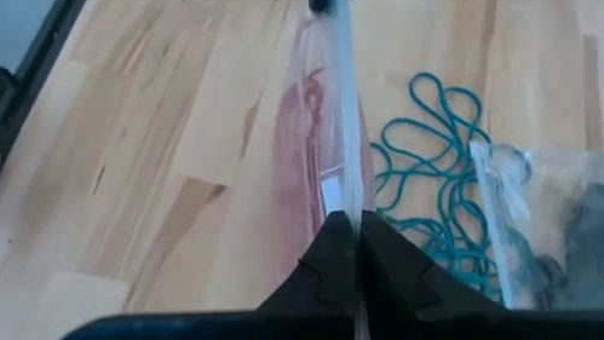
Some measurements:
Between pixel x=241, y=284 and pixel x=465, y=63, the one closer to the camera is pixel x=241, y=284.
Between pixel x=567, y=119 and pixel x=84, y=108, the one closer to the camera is pixel x=84, y=108.
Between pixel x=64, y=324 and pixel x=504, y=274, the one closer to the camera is pixel x=64, y=324.
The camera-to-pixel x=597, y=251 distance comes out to 10.1 in.
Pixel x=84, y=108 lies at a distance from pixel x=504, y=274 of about 12.0 in.
